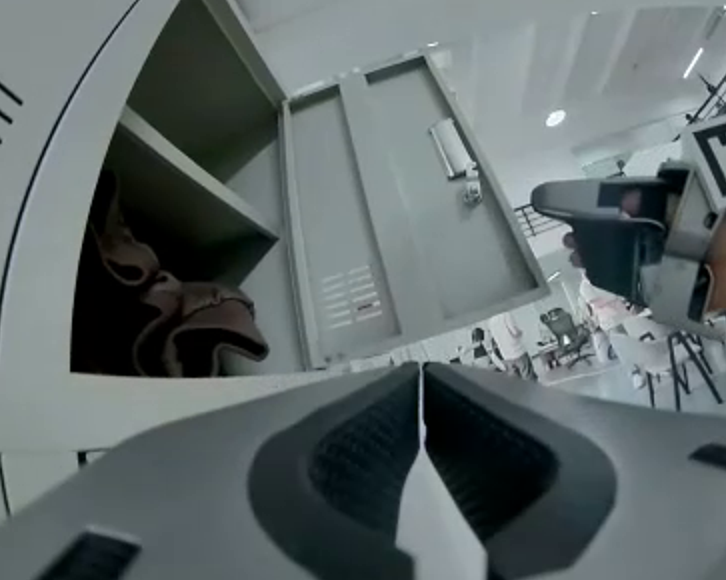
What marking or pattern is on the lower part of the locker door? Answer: rows of short vent slots
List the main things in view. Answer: locker, open door, shelf, brownish item, grippers, chair, people, ceiling lights
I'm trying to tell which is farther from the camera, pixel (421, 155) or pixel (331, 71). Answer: pixel (331, 71)
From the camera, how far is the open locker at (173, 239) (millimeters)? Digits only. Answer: 376
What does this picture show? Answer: A gripper's closed jaws are in front of an open grey locker with a dark, brownish item inside, with another gripper to the right and a bright workspace behind.
